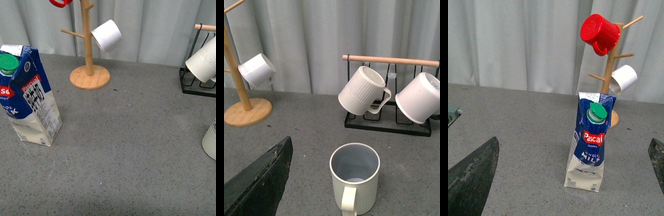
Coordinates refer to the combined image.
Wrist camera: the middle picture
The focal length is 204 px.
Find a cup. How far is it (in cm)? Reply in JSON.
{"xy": [354, 177], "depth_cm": 40.7}
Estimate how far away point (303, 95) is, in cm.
68.5
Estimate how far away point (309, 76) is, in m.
0.673
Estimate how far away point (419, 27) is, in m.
0.579
